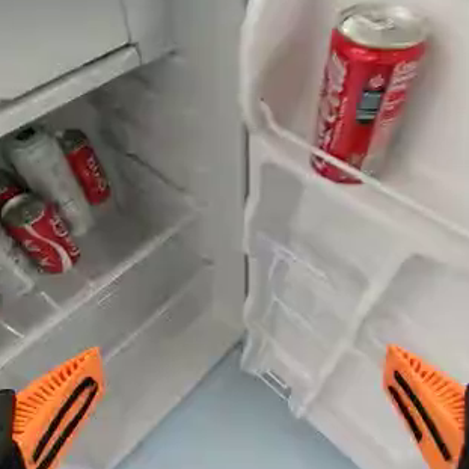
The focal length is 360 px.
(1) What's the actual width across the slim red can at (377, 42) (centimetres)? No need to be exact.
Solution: About 5 cm.
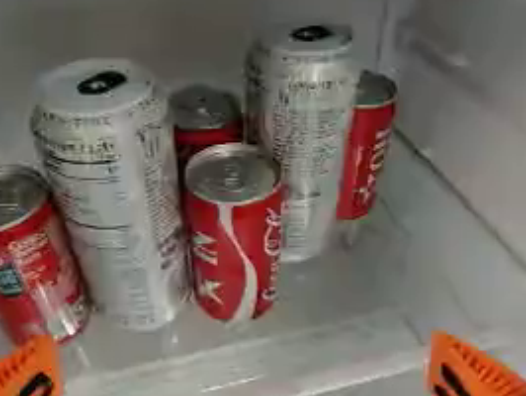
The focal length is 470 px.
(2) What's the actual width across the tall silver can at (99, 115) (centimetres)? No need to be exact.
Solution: About 6 cm.
